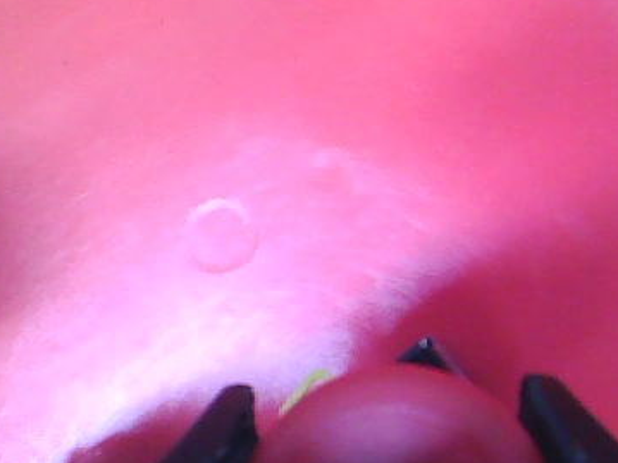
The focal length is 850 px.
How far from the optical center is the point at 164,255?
186mm

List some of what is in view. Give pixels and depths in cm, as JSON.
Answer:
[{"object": "red tray", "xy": [529, 81], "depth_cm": 17.5}]

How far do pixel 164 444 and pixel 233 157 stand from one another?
62mm

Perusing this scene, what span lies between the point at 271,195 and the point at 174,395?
0.047 meters

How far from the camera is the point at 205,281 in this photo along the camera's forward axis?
184mm

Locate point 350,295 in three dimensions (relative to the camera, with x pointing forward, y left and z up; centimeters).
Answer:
(17.8, -0.9, -1.3)

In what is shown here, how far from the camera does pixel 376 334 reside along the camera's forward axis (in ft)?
0.580

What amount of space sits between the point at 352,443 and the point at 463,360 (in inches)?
3.16

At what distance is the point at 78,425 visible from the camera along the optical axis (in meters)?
0.187

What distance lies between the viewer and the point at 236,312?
0.598ft

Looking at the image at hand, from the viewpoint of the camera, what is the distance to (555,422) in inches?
3.81

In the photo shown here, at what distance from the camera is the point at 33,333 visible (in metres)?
0.190

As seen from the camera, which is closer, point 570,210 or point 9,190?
point 570,210

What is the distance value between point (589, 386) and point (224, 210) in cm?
8.4

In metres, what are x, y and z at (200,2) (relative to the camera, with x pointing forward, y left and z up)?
(0.188, 0.024, 0.050)

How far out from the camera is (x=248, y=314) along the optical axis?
182 mm
